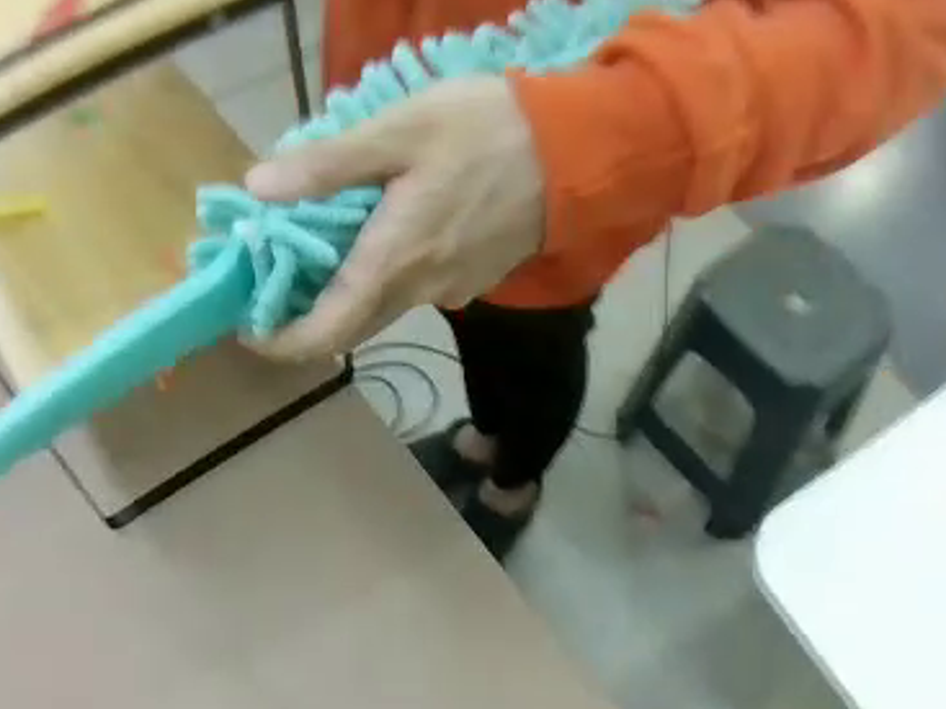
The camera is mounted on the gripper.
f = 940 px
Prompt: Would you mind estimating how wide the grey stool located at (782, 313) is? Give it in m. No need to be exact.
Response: 0.26 m.

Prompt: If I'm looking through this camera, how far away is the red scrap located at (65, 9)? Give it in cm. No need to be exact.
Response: 38 cm.

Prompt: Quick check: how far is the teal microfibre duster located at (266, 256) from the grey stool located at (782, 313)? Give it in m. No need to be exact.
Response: 1.03 m.

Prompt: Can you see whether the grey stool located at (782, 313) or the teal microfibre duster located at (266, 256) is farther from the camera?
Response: The grey stool.

